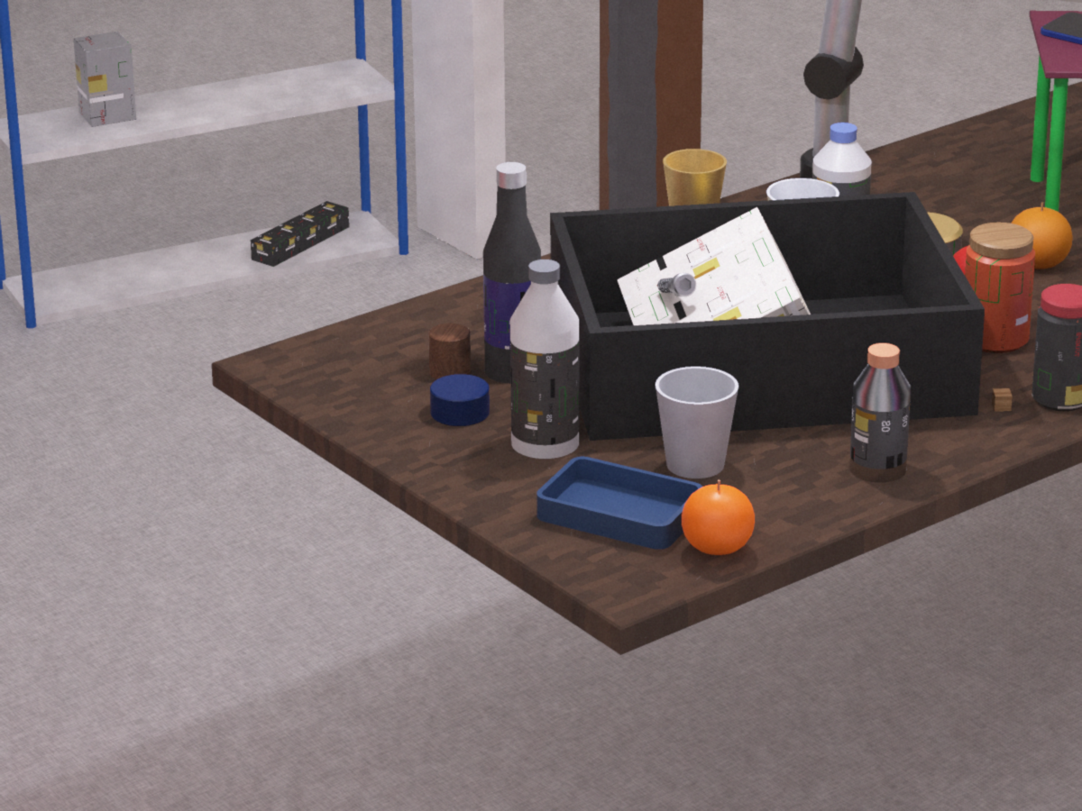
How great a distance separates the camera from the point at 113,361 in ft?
16.064

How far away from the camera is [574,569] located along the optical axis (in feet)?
9.618

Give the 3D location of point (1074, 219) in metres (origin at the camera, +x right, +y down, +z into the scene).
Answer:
(0.618, -0.216, 3.643)

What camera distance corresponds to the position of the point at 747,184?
18.066 ft

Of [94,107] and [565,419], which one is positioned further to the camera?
[94,107]

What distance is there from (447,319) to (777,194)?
41.2cm

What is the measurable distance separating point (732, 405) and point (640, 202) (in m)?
2.235

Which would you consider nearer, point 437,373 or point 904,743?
point 437,373

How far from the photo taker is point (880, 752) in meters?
3.906

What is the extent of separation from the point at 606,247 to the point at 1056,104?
554 mm

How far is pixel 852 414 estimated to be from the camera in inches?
120.95

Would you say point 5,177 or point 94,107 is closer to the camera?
point 94,107

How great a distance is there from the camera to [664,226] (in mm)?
3381

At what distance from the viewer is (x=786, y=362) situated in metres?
3.149

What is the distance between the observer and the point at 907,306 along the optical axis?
3.428 metres

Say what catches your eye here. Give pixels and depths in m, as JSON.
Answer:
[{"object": "bolt", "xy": [678, 285], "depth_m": 3.209}, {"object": "cup", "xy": [694, 177], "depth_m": 3.571}]

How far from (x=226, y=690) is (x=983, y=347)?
1.208 meters

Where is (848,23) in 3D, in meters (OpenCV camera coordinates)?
(0.356, -0.441, 3.628)
